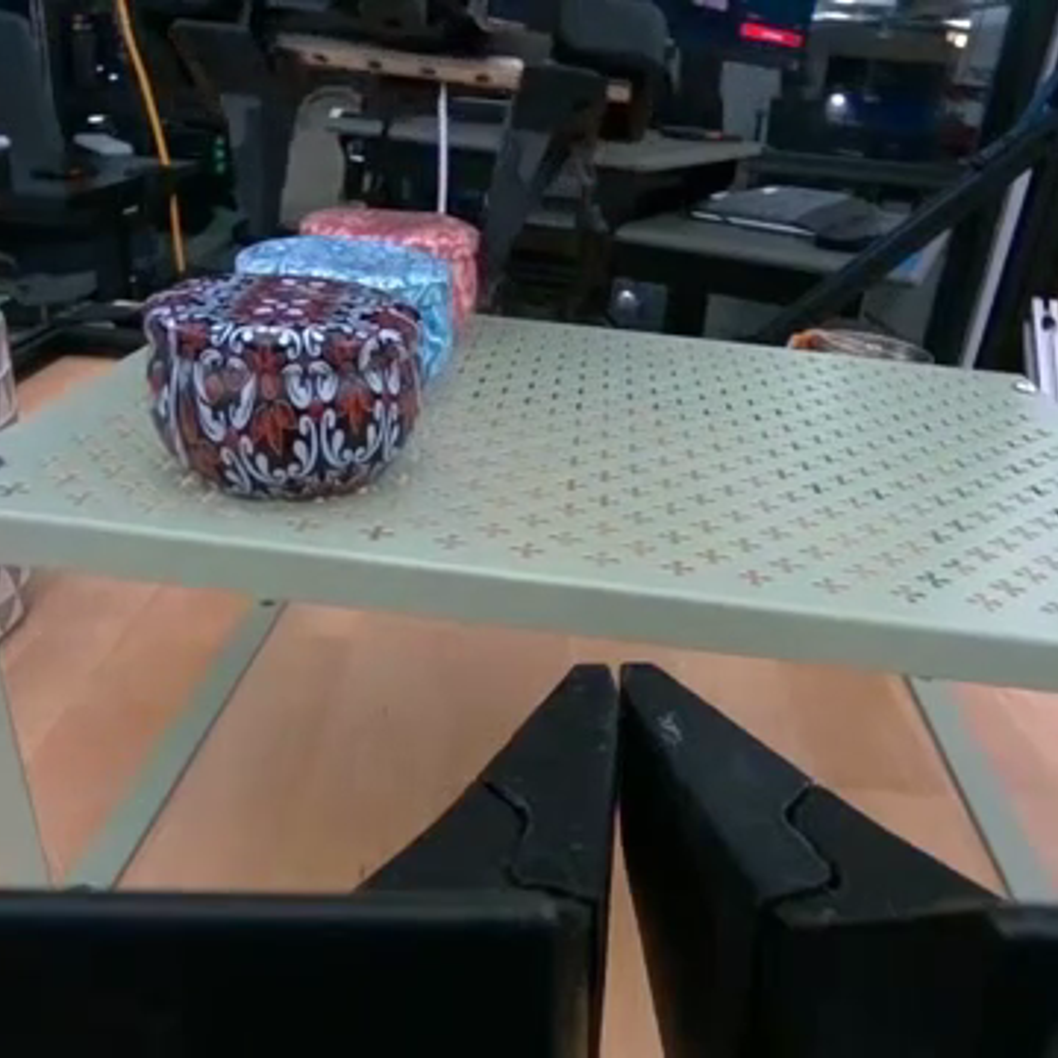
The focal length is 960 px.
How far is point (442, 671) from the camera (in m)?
0.386
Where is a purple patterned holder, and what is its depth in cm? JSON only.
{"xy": [286, 354], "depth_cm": 18.3}
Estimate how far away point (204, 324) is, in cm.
18.7
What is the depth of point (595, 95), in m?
0.332
